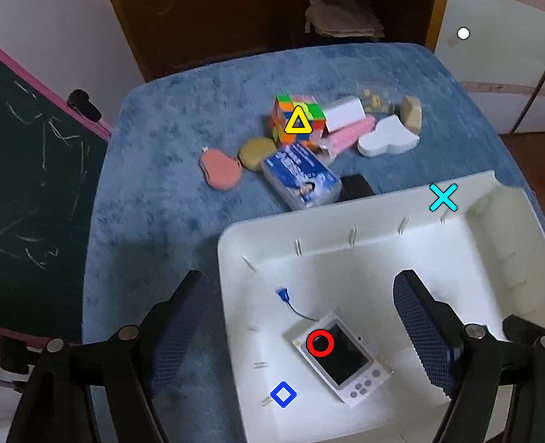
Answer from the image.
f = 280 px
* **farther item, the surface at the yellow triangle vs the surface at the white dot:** surface at the white dot
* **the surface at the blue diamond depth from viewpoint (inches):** 9.3
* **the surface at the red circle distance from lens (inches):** 9.2
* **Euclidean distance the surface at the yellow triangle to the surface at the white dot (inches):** 31.7
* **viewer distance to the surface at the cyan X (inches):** 9.4
